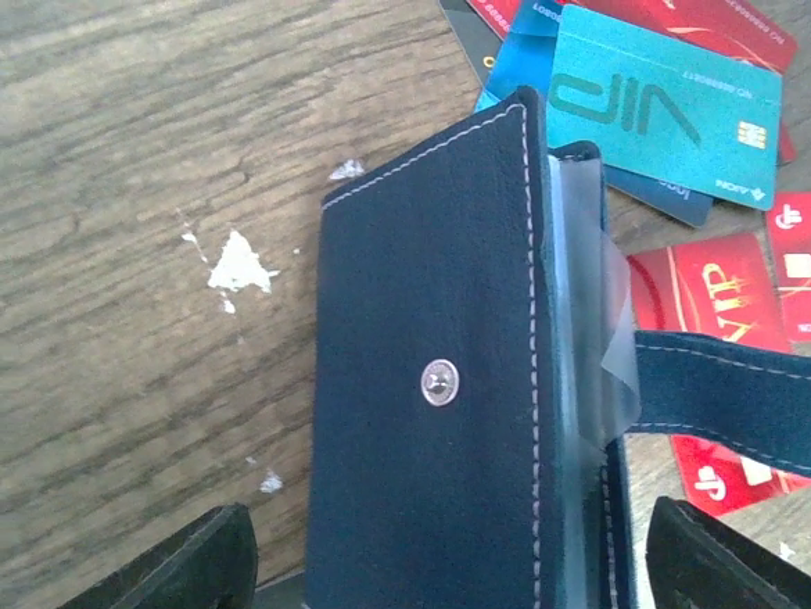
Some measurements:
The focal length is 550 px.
- Printing this photo line by line beginning at the top, would the red plastic card at pixel x=700, y=297 start printing later than the teal plastic card at pixel x=653, y=104?
- yes
- The red plastic card at pixel x=700, y=297 would end up on which side, right or left, if the picture were turned through 360°?
- right
- Quick one, camera's view: which side of the teal plastic card at pixel x=653, y=104 is closer to the gripper, right or left?
- left
